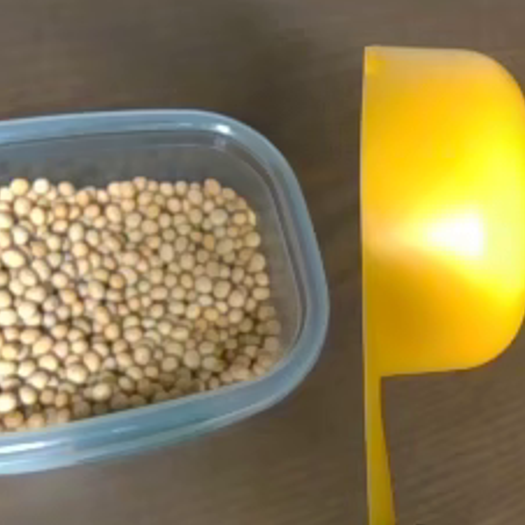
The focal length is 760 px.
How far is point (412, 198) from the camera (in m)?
0.12
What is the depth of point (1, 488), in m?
0.29
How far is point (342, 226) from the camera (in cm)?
37.1
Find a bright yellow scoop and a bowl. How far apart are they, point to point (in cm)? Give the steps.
Bright yellow scoop: pixel (440, 272), depth ≈ 12.0 cm
Bowl: pixel (94, 147), depth ≈ 27.5 cm
Gap in the image plane ≈ 12.9 cm
Depth gap = 27.5 - 12.0 = 15.5 cm
Distance = √(gap in the image plane² + depth gap²) = √(12.9² + 15.5²) = 20.2 cm
